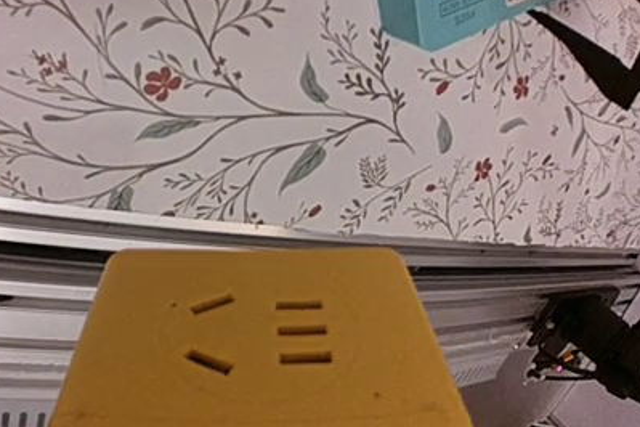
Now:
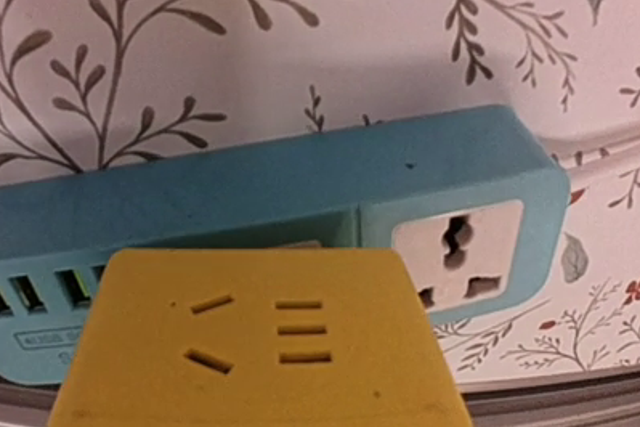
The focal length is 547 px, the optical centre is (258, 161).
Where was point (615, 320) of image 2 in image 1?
[470, 193]
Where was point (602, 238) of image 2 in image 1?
[459, 122]
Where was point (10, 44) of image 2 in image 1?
out of view
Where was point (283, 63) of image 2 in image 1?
out of view
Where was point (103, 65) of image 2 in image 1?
out of view
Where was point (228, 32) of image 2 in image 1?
out of view
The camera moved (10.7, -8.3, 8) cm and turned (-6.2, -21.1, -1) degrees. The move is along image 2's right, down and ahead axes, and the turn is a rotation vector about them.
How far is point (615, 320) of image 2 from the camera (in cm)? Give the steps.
Match in image 1: (470, 193)
Lens distortion: too large to triangulate
Depth by eye ≈ 20.8 cm
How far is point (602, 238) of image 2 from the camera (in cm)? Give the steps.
Match in image 1: (459, 122)
Lens distortion: too large to triangulate
Depth by eye ≈ 17.5 cm
